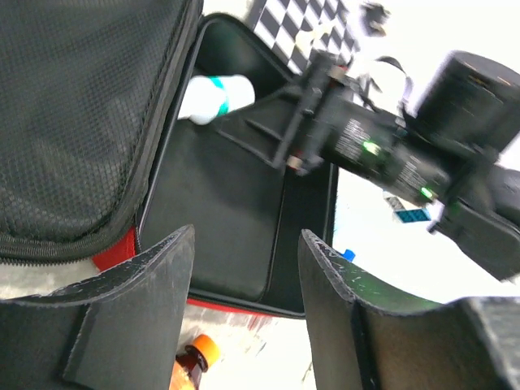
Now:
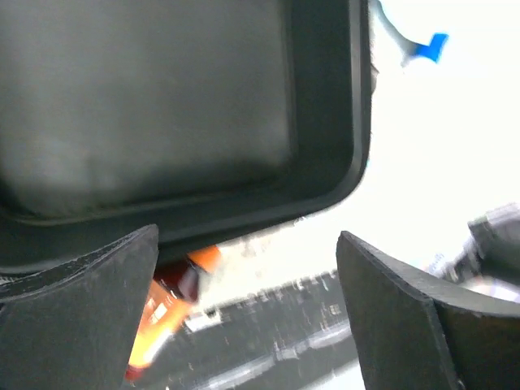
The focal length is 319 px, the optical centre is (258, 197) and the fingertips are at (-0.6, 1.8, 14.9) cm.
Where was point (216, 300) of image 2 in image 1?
out of view
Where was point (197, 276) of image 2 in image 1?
[201, 374]
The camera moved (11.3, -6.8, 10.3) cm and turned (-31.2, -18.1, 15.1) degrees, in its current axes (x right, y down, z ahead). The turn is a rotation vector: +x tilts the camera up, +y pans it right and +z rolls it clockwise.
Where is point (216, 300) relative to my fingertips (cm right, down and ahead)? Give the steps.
In image 1: out of view, so can't triangulate
Estimated depth ≈ 26.5 cm
Right of the camera = (x − centre x) × depth ÷ focal length = (216 − 258) × 26.5 ÷ 319 = -3.5 cm
Down from the camera = (y − centre y) × depth ÷ focal length = (300 − 197) × 26.5 ÷ 319 = 8.6 cm
Offset = (right, down, depth) − fingertips = (-3.5, 8.6, 26.5) − (-0.6, 1.8, 14.9) = (-2.9, 6.8, 11.6) cm
Between the fingers? no
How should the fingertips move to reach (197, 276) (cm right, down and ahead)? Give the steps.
In image 1: (201, 374)
Lens distortion: small
Corrected for the turn = (201, 374) rotated by (31.2, 18.1, -15.1) degrees = (326, 181)
Disparity in x = 326 − 197 = 129 px
Pixels from centre = 326 − 258 = 68 px
Depth = (focal length × move right − pixels from centre × move ahead) ÷ disparity = (319 × 11.3 − 68 × 10.3) ÷ 129 = (3604.7 − 700.4) ÷ 129 = 2904.3 ÷ 129 = 22.5 cm
Right of the camera = (x − centre x) × depth ÷ focal length = (197 − 258) × 22.5 ÷ 319 = -4.3 cm
Down from the camera = (y − centre y) × depth ÷ focal length = (276 − 197) × 22.5 ÷ 319 = 5.6 cm
Offset = (right, down, depth) − fingertips = (-4.3, 5.6, 22.5) − (-0.6, 1.8, 14.9) = (-3.7, 3.8, 7.6) cm
Between the fingers? no
